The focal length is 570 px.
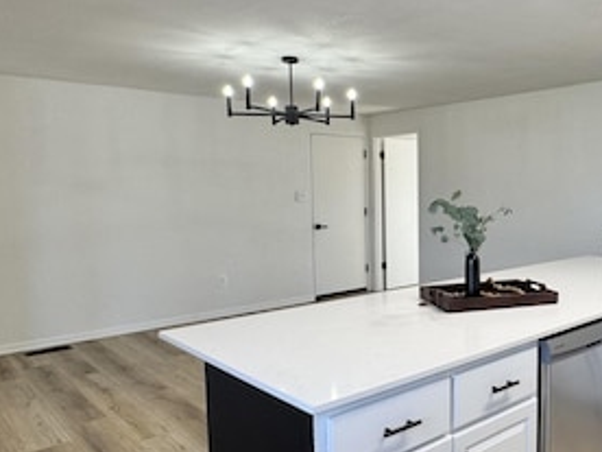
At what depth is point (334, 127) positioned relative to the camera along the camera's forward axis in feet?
22.1

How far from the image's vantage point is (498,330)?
72.9 inches

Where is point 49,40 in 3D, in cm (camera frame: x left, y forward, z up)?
(139, 381, 107)

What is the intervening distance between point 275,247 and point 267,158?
96cm

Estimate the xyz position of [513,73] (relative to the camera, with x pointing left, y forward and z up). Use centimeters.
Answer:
(-167, 422, 119)

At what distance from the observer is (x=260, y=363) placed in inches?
65.8

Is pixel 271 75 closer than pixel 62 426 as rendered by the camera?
No

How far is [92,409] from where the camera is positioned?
381 centimetres

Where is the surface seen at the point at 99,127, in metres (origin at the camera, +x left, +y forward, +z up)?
(1.62, 5.46, 0.82)

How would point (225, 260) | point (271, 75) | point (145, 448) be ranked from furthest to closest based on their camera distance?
point (225, 260)
point (271, 75)
point (145, 448)

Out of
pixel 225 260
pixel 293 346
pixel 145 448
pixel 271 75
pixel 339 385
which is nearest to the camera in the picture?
pixel 339 385

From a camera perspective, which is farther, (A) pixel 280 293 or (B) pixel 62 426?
(A) pixel 280 293

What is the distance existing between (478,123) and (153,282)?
3.49 metres

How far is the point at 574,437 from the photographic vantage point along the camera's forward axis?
195cm

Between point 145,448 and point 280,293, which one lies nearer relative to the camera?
point 145,448

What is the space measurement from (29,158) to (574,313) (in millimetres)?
4539

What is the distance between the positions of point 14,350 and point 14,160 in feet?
4.96

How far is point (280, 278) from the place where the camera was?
6.44 m

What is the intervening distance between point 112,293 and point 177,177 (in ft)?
3.92

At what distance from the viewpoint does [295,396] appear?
1407 mm

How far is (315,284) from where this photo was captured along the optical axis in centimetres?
669

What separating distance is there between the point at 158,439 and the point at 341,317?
1.63 meters

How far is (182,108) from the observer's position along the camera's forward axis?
5.80 m
